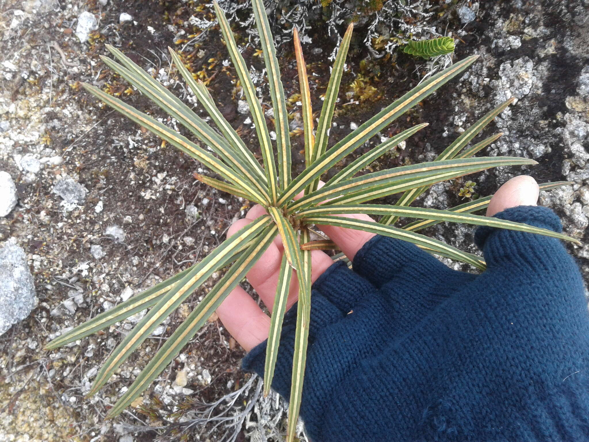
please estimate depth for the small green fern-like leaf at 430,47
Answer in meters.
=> 0.219 meters
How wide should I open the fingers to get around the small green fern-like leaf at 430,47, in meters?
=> 0.008 meters
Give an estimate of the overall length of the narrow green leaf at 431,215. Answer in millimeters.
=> 109 millimeters
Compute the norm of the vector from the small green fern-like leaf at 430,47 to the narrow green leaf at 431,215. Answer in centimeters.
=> 10.2 centimeters
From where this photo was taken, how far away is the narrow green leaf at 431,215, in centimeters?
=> 16.9 centimeters
